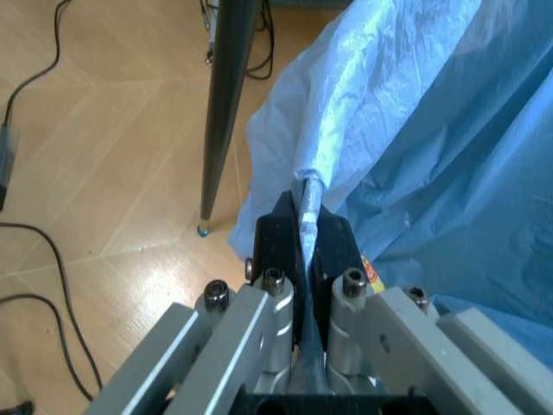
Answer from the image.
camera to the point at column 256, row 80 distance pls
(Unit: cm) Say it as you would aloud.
ninety-five centimetres

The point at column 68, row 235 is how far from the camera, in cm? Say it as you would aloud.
seventy-two centimetres

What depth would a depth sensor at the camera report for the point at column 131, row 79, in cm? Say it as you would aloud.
eighty-five centimetres

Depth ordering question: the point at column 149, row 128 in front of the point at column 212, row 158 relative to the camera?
no

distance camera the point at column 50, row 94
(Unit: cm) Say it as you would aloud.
seventy-eight centimetres

